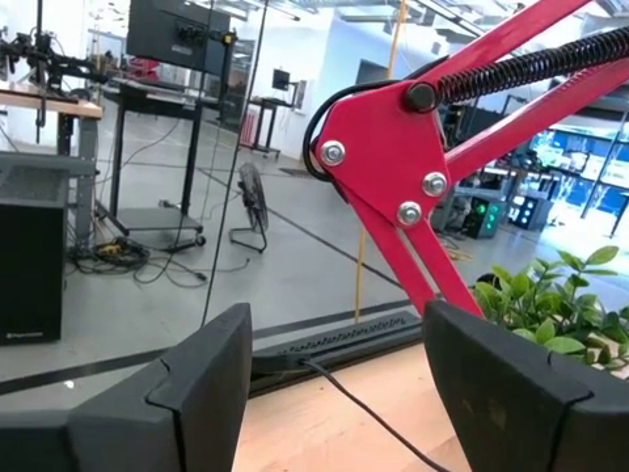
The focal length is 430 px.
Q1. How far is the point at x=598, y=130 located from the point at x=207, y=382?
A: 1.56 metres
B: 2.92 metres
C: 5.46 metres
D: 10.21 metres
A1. C

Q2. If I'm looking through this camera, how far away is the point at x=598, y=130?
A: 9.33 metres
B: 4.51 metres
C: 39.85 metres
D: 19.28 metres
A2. B

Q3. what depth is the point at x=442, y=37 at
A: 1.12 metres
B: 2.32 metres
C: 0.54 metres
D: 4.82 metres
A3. D

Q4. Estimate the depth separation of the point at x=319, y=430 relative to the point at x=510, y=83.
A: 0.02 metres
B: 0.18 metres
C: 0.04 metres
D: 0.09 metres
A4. B

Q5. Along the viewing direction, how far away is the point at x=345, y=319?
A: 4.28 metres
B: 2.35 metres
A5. B

